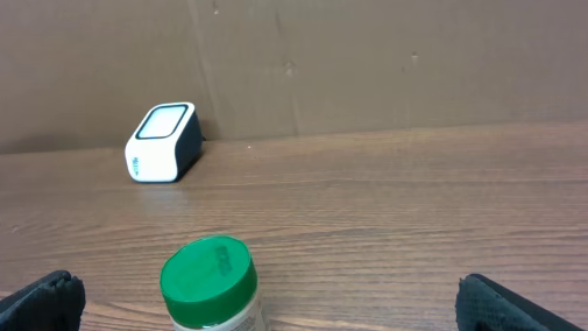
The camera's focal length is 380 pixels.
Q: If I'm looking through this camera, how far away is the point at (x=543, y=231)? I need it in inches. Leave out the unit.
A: 14.4
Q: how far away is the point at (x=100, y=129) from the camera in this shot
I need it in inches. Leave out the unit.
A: 29.8
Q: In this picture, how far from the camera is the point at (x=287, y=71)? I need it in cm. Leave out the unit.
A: 61.3
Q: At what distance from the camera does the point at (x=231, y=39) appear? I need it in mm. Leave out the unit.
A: 606
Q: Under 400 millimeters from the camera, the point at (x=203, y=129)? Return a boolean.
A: False
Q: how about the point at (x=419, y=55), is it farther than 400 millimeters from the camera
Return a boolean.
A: True
